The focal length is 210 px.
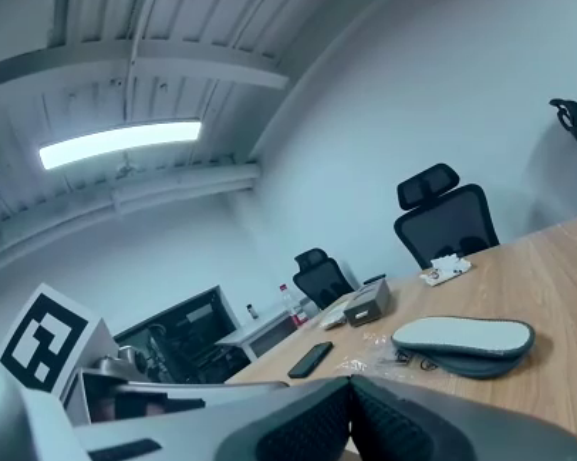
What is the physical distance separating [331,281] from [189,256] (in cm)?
188.9

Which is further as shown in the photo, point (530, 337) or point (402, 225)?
point (402, 225)

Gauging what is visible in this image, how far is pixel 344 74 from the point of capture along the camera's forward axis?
5.559 feet

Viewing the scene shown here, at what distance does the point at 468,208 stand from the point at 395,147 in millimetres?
812

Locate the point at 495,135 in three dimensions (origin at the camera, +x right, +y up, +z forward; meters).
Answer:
(1.224, 0.682, 0.943)

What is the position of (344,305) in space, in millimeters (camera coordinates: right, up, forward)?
(227, -311, 840)

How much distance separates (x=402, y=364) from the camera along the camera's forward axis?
0.960 feet

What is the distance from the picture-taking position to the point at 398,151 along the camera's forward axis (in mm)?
1490

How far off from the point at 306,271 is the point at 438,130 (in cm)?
152.2

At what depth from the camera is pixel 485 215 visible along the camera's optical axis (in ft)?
2.70

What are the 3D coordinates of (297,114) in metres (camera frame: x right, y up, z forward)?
(0.053, 1.198, 2.198)

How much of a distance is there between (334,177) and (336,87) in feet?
2.66

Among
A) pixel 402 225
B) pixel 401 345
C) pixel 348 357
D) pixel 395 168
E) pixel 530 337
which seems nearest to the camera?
pixel 530 337

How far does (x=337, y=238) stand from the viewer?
2.13 metres

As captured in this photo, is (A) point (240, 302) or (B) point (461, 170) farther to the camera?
(A) point (240, 302)

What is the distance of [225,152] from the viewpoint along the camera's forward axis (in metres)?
3.15

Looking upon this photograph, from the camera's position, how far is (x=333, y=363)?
0.45 meters

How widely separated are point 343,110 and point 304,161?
2.123 ft

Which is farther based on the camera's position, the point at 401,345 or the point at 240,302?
the point at 240,302

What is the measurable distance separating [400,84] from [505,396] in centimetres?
188.3

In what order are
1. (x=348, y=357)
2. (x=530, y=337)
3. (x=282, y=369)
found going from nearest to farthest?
(x=530, y=337), (x=348, y=357), (x=282, y=369)

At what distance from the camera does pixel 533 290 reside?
0.23 m

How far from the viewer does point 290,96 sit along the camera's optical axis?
6.904 feet
